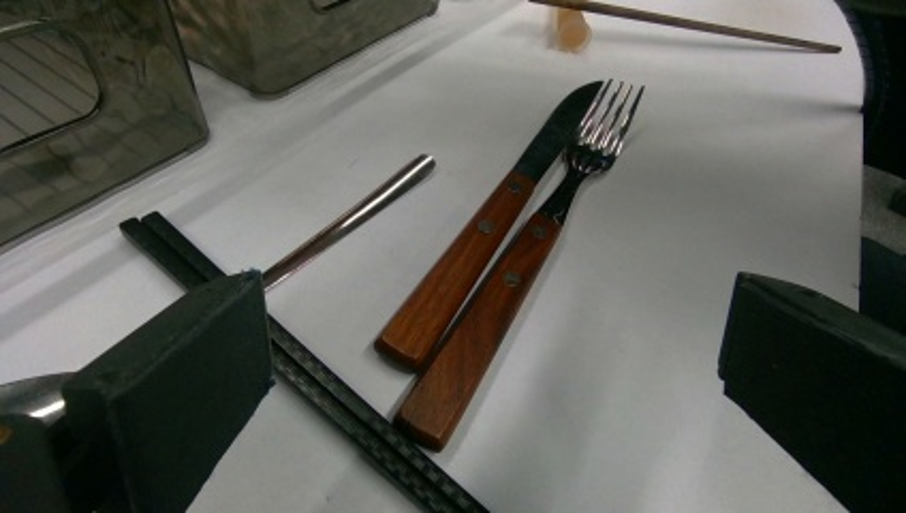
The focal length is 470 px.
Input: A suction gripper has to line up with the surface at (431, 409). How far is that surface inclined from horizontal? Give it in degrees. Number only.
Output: 1
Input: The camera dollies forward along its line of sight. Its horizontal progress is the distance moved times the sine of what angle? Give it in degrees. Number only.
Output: 39
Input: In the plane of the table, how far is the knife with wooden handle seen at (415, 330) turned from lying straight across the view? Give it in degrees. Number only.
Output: 62
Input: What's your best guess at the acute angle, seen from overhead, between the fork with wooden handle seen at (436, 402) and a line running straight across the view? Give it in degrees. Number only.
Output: 60
